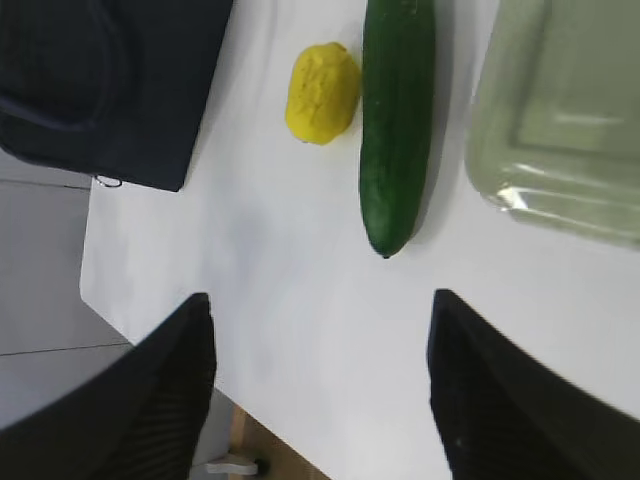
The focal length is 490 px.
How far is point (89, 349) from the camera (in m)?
1.296
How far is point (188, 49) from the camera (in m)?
0.497
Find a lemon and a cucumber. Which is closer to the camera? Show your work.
Lemon: at (325, 79), depth ~ 33.1 cm
Cucumber: at (398, 59), depth ~ 28.0 cm
Compare the depths: 28.0 < 33.1
Answer: cucumber
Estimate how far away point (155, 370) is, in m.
0.085
